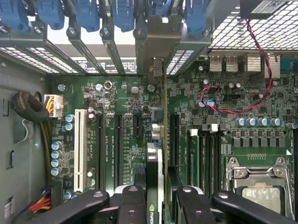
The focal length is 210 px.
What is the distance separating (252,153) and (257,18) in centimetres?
16.8

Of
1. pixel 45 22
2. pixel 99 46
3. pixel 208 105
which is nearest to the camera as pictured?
pixel 45 22

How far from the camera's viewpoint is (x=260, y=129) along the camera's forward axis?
0.774ft

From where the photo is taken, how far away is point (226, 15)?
0.412ft

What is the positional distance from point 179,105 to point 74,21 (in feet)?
0.479

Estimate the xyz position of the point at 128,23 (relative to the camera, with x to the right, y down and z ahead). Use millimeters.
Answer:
(-12, -50, 117)

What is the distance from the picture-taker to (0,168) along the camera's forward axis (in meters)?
0.158

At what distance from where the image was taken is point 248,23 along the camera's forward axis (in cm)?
12.8

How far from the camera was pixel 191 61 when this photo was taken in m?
0.171

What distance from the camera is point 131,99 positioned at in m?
0.233

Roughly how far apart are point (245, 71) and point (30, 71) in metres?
0.217

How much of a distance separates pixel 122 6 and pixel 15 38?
68mm

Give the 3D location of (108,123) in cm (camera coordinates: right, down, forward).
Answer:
(-4.5, 1.3, 23.1)

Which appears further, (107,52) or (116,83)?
(116,83)

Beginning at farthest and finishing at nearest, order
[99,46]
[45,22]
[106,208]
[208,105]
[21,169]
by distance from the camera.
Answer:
[208,105], [21,169], [99,46], [45,22], [106,208]

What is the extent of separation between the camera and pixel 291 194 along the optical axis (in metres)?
0.236

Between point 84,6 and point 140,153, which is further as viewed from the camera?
point 140,153

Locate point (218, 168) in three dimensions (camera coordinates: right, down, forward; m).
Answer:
(0.078, 0.063, 0.233)

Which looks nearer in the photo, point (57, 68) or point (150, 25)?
point (150, 25)

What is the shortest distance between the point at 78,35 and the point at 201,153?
175mm

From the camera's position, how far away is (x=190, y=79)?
0.236 metres

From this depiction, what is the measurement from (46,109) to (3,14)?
105 millimetres

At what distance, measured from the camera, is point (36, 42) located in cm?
12.6
